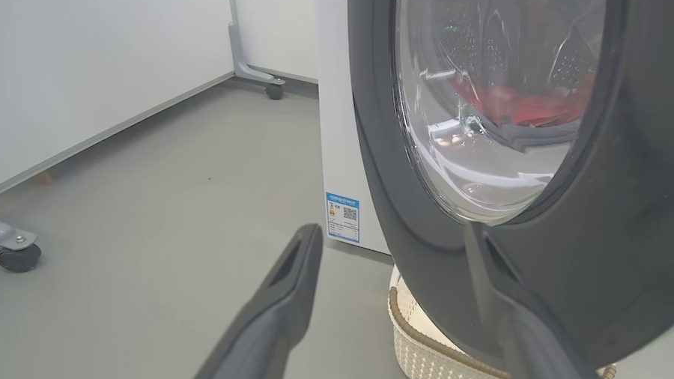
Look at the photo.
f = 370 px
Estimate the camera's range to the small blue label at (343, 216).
It's roughly 70.2 centimeters from the lens.
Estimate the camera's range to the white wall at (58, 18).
It's roughly 79.8 centimeters from the lens.
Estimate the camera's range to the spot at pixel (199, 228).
It's roughly 76.7 centimeters from the lens.
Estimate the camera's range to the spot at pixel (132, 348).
It's roughly 55.8 centimeters from the lens.
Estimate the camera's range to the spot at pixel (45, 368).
It's roughly 53.1 centimeters from the lens.
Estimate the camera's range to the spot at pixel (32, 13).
It's roughly 75.7 centimeters from the lens.
